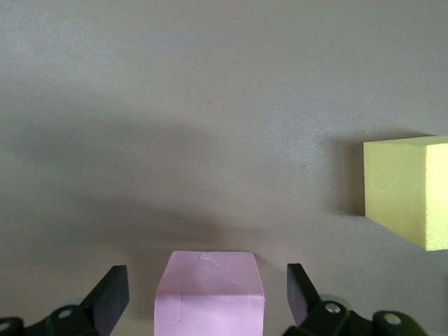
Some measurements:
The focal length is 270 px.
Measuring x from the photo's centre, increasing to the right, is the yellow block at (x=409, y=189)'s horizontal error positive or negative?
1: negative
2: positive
2
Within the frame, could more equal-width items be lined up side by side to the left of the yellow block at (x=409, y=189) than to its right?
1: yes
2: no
1
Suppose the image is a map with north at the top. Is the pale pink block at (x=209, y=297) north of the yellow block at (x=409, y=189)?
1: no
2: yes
1
